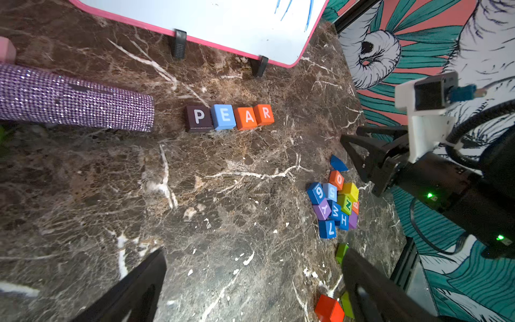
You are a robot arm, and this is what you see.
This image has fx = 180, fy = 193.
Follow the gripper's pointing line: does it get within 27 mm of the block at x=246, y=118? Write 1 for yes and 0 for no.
1
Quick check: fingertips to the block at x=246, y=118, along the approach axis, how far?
8.3 in
